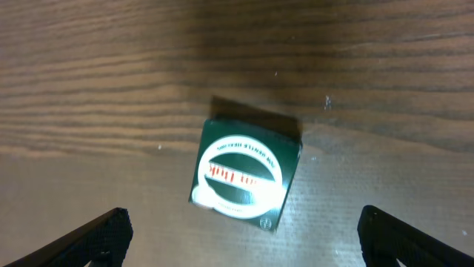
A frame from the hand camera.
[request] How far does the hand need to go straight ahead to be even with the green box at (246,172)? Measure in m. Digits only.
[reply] 0.058
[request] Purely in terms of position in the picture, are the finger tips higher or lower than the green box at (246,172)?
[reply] lower
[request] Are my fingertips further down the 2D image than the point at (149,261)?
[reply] no
